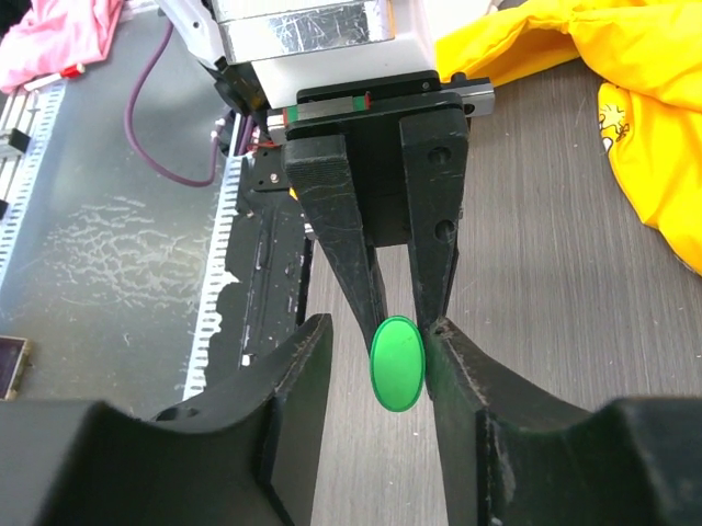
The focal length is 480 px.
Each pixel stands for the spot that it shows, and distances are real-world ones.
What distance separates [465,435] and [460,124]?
0.338ft

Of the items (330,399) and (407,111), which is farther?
(330,399)

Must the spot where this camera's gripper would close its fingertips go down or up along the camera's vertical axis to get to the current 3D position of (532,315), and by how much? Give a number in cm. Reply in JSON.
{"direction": "down", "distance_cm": 3.0}

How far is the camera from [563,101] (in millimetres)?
501

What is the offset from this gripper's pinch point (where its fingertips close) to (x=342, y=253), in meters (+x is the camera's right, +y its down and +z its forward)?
(-0.011, -0.023, 0.032)

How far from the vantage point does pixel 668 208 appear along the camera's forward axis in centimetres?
39.9

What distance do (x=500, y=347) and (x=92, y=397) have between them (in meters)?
0.475

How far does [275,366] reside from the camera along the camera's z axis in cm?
10.3

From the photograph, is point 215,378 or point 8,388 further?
point 8,388

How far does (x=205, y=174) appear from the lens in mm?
638

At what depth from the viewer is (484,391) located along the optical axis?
0.084 metres

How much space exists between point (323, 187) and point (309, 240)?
15.66 inches

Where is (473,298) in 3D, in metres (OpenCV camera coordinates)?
(0.123, 0.036, 0.466)

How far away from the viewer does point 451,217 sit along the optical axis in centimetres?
17.2

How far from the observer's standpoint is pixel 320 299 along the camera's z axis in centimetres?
52.3

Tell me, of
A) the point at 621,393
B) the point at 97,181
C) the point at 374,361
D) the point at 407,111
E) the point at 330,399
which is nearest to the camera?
the point at 374,361

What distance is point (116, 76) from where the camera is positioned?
770mm

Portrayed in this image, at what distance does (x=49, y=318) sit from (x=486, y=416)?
0.710 m

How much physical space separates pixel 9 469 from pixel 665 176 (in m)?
0.504

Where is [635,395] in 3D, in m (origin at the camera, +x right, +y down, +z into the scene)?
(0.247, 0.115, 0.389)

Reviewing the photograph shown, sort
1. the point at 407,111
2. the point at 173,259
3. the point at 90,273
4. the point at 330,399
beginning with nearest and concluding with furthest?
the point at 407,111 → the point at 330,399 → the point at 173,259 → the point at 90,273

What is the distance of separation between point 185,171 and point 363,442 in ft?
1.387

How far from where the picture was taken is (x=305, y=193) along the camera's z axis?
0.542 feet

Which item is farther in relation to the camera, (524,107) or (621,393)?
(524,107)

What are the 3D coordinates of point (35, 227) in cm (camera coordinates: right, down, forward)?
(-45.3, -5.1, 71.5)

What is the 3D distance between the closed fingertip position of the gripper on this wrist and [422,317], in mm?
46

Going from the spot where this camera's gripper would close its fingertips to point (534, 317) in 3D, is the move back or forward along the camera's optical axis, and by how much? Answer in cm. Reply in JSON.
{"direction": "forward", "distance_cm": 29.0}
